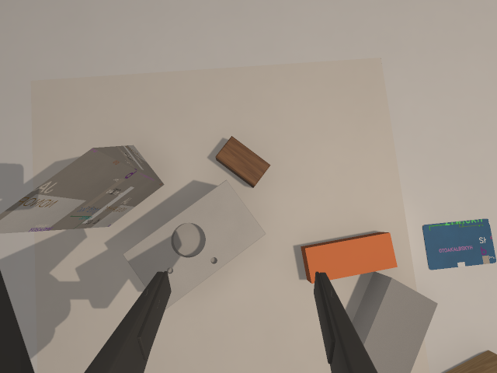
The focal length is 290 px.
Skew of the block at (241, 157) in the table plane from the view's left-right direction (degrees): 37
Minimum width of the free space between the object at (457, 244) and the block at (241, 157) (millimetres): 201
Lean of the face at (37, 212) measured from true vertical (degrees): 0
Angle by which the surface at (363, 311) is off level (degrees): 90
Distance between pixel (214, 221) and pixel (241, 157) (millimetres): 92
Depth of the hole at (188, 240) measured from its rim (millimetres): 11
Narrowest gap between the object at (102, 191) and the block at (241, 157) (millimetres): 67
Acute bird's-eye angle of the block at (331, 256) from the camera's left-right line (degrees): 10
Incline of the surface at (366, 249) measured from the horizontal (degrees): 0
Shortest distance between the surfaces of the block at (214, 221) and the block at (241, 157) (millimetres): 18
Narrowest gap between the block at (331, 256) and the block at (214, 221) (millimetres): 53
